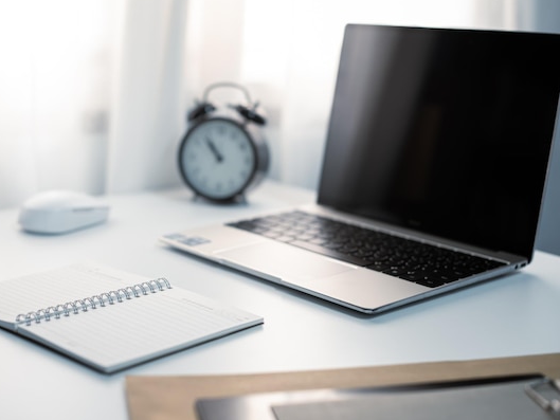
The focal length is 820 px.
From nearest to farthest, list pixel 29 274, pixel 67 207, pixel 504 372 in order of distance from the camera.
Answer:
pixel 504 372
pixel 29 274
pixel 67 207

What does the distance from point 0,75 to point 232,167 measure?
419 millimetres

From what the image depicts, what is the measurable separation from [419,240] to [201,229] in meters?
0.32

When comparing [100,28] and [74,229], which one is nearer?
[74,229]

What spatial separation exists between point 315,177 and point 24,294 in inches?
39.2

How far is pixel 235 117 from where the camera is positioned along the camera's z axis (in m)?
1.44

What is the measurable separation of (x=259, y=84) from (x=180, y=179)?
303 mm

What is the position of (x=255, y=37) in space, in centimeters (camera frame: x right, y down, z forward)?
(-5, -36, 172)

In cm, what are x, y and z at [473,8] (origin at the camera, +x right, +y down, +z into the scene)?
(45, -47, 193)

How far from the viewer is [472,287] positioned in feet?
3.40

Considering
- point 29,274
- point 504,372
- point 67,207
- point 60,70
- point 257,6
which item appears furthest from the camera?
point 257,6

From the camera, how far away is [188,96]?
5.36 ft

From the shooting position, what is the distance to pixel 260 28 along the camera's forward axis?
1716mm

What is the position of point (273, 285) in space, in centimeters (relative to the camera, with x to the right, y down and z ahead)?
(-1, 9, 102)

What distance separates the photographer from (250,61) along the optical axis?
1732 millimetres

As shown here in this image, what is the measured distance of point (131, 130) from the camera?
152cm

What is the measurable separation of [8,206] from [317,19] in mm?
753

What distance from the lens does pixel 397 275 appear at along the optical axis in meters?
1.01

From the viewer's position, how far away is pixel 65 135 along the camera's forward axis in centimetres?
147

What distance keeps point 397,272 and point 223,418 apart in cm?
42

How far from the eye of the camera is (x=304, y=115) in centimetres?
179

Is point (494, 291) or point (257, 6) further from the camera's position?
point (257, 6)
